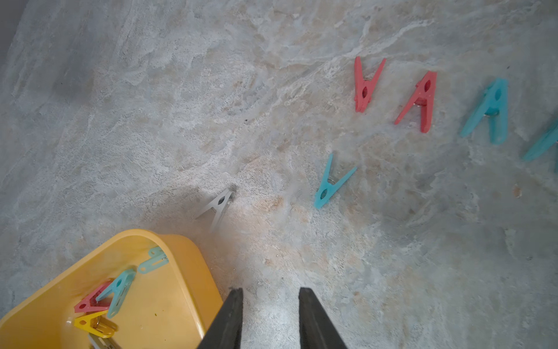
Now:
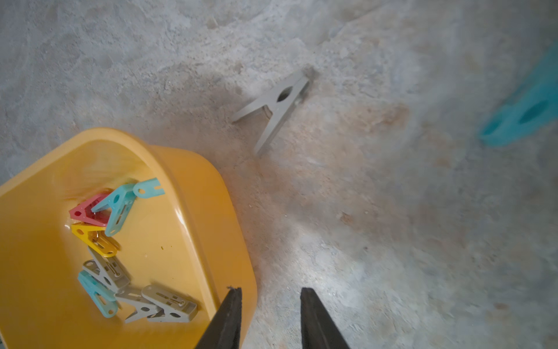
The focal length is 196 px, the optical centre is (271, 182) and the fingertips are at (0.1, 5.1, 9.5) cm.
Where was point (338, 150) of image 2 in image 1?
[255, 223]
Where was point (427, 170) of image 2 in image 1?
[299, 225]
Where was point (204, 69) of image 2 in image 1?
[177, 191]
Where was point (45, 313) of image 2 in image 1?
out of view
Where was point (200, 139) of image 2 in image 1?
[175, 232]
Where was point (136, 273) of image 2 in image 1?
[130, 347]
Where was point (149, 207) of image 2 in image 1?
[146, 281]
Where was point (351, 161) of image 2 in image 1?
[263, 228]
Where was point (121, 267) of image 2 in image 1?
[117, 347]
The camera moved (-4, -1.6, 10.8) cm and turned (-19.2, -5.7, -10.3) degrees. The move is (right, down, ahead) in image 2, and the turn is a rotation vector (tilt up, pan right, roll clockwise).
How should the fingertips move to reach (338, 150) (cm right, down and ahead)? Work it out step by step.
Same point in image 1: (255, 223)
Lens distortion: small
Corrected for the turn = (255, 223) rotated by (19.2, 5.7, 10.3) degrees = (274, 155)
Shift in x = 274 − 338 = -64 px
Pixels from centre = 274 − 271 = 3 px
Depth = (focal length × move right − pixels from centre × move ahead) / shift = (196 × (-4) − 3 × 10.8) / (-64) = (-784 − 32.4) / (-64) = -816.4 / (-64) = 12.8 cm
Right of the camera = (x − centre x) × depth / focal length = (338 − 271) × 12.8 / 196 = 4.4 cm
Down from the camera = (y − centre y) × depth / focal length = (150 − 182) × 12.8 / 196 = -2.1 cm
Offset = (right, down, depth) − fingertips = (4.4, -2.1, 12.8) − (0.1, 5.1, 9.5) = (4.3, -7.2, 3.3) cm
Between the fingers? no
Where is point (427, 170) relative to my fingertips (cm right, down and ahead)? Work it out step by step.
Same point in image 1: (299, 225)
Lens distortion: small
Corrected for the turn = (299, 225) rotated by (19.2, 5.7, 10.3) degrees = (316, 165)
Shift in x = 316 − 427 = -111 px
Pixels from centre = 316 − 271 = 45 px
Depth = (focal length × move right − pixels from centre × move ahead) / shift = (196 × (-4) − 45 × 10.8) / (-111) = (-784 − 486) / (-111) = -1270 / (-111) = 11.4 cm
Right of the camera = (x − centre x) × depth / focal length = (427 − 271) × 11.4 / 196 = 9.1 cm
Down from the camera = (y − centre y) × depth / focal length = (170 − 182) × 11.4 / 196 = -0.7 cm
Offset = (right, down, depth) − fingertips = (9.1, -0.7, 11.4) − (0.1, 5.1, 9.5) = (9.0, -5.8, 1.9) cm
Between the fingers? no
